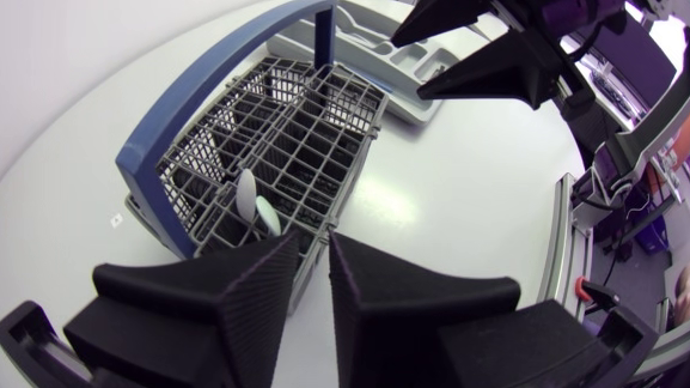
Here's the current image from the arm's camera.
Prompt: I want the one farther from the camera, the surface at [231, 20] or the surface at [330, 208].
Response: surface at [231, 20]

Prompt: Compute the depth of the surface at [136, 95] in camera coordinates. Give it in mm. No need to be exact. Leave out the unit.
Response: 370

Prompt: Tell me the distance between the camera and the surface at [313, 225]. Give it in mm. No need to be exact. Leave out the unit.
Response: 177

